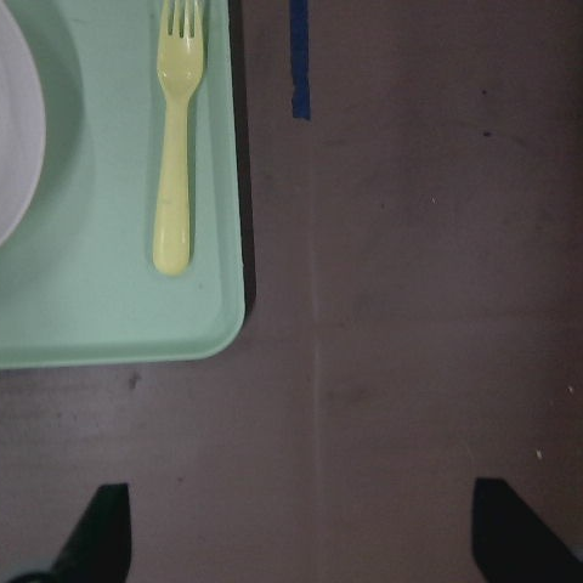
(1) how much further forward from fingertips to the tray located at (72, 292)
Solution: Around 19.3 cm forward.
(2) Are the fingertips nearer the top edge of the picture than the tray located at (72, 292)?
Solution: No.
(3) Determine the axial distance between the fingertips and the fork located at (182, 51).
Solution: Around 16.4 cm forward.
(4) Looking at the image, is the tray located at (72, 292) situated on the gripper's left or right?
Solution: Left, as far as I can tell.
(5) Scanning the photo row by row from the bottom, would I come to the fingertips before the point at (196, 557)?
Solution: No.
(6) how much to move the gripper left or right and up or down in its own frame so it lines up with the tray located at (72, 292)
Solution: It's 12.8 cm left and 3.9 cm up.
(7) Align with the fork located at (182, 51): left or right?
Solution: Going by the photo, left.
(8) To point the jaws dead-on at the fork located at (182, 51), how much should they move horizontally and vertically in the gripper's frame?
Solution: It's 5.3 cm left and 17.3 cm up.
